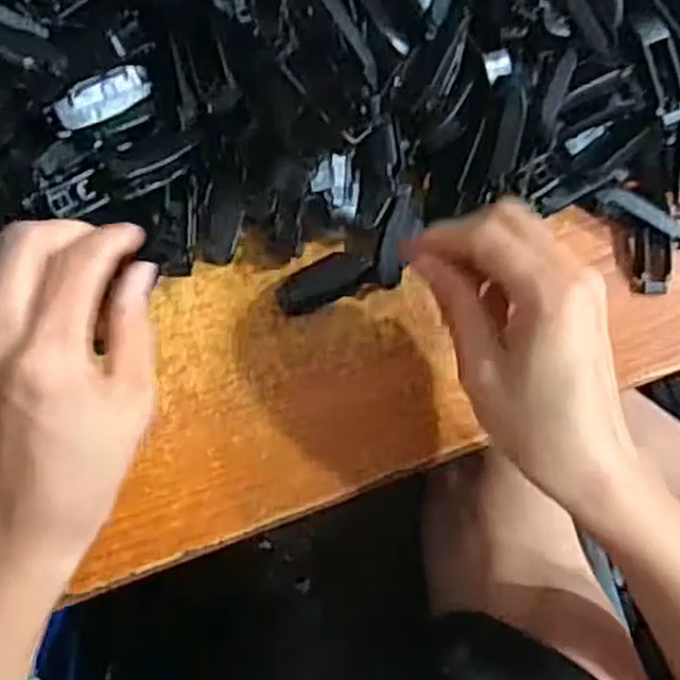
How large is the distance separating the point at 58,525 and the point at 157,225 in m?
0.138

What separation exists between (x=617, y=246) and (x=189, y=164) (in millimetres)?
219

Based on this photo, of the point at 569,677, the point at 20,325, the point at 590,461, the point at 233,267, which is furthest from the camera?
the point at 233,267

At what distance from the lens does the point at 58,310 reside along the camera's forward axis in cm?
27.8

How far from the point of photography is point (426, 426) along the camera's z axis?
40.2 centimetres

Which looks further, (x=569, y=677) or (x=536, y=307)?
(x=569, y=677)

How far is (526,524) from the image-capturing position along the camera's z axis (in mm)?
428

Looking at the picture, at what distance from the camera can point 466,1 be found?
0.372m

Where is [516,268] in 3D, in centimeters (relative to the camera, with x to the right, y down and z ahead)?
(6.6, -2.8, 31.0)

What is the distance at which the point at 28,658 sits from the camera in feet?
1.016

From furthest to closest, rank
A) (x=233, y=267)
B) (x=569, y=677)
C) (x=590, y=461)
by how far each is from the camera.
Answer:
(x=233, y=267)
(x=569, y=677)
(x=590, y=461)

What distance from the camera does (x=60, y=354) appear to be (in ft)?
0.896

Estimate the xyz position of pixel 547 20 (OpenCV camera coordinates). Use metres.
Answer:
(0.097, -0.150, 0.380)

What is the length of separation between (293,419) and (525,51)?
20.5 cm

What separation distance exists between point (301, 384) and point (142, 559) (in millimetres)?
107

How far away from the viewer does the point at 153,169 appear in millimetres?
367

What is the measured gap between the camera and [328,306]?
40.6 cm

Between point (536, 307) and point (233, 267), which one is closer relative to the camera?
point (536, 307)

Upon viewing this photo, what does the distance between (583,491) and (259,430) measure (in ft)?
0.498

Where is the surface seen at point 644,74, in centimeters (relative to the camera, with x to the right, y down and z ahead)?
(14.5, -12.8, 39.1)

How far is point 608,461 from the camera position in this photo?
0.313 metres

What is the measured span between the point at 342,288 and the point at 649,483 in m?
0.163
